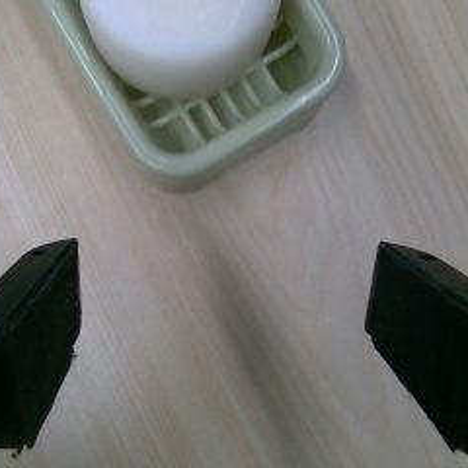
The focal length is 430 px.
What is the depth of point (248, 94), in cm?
16.4
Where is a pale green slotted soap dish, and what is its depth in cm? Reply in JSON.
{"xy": [188, 137], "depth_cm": 16.6}
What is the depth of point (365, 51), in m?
0.18
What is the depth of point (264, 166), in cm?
17.9
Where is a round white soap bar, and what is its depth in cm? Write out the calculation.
Pixel: (178, 45)
Opposite edges: (98, 48), (262, 48)
Apparent size = 262 - 98 = 164 px
True size ≈ 5.2 cm
Distance = focal length × true size / apparent size = 430 × 5.2 / 164 = 13.6 cm
